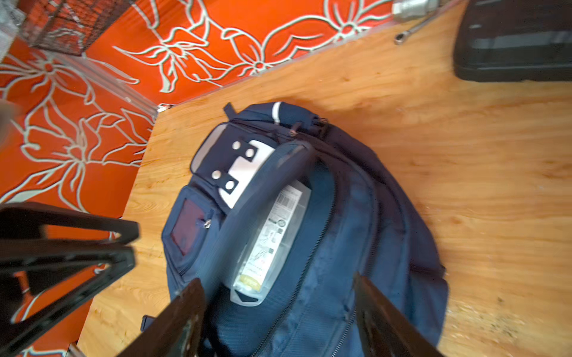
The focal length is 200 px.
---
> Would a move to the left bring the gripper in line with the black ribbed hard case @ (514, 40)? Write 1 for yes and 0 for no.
0
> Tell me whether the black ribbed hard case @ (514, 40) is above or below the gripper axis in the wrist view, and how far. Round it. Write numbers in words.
Four inches up
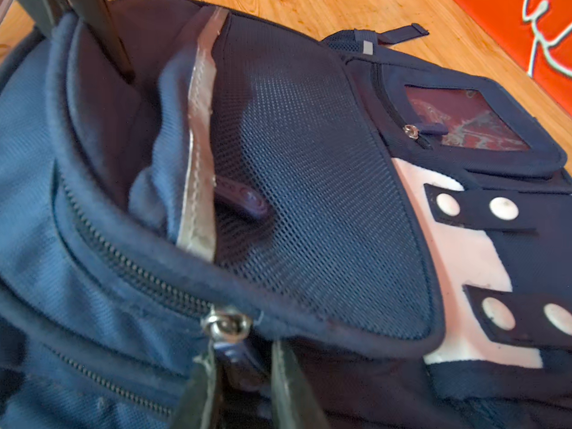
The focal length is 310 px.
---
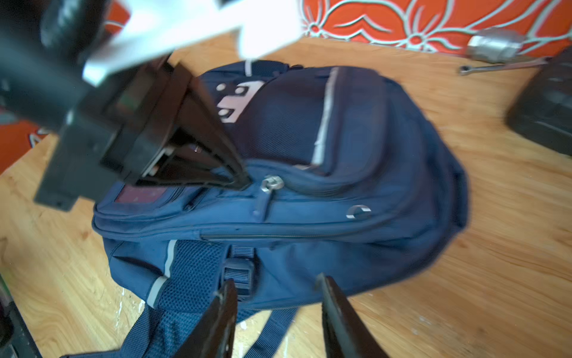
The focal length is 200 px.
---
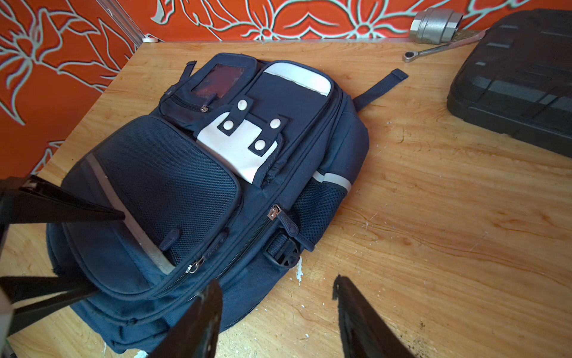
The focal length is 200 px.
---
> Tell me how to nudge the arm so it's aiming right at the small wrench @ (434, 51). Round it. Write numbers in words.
Eleven inches right, four inches up
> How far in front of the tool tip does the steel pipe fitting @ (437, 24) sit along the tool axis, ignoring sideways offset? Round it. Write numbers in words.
Thirteen inches
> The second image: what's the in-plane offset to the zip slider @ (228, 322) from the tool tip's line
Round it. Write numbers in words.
Zero inches left, one inch up
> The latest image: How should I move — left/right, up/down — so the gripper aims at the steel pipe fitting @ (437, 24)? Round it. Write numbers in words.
Ten inches right, six inches up
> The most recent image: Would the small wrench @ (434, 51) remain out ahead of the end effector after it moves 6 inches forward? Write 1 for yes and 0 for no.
1
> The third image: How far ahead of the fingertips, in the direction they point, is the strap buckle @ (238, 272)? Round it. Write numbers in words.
Three inches
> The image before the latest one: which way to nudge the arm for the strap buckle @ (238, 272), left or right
Left
